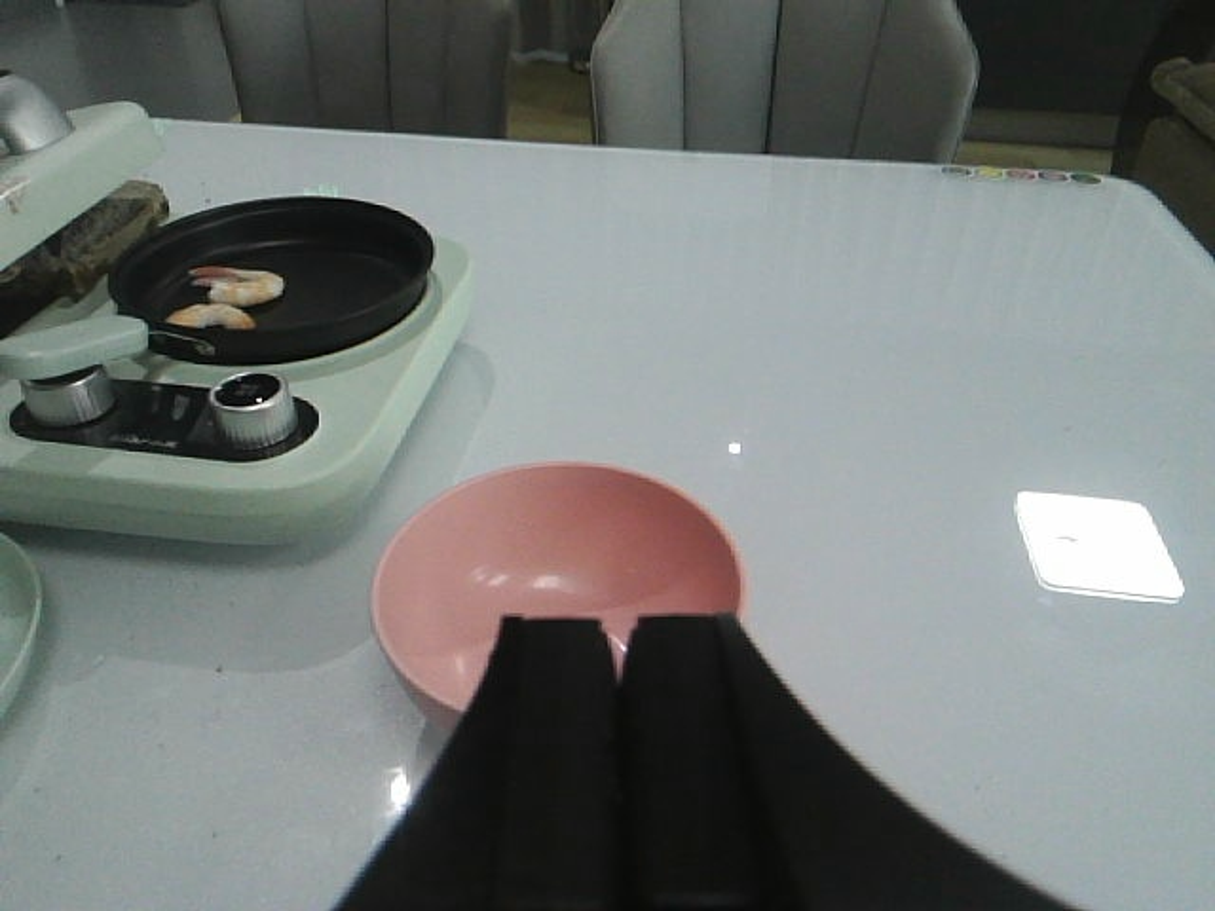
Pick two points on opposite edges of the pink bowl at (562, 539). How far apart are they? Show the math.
Physical size ≈ 13.0 cm
Edge pixels: (374, 624), (710, 516)
Size in pixels = √((710 − 374)² + (624 − 516)²) = 353 px
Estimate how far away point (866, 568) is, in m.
0.428
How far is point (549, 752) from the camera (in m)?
0.086
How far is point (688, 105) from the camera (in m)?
1.258
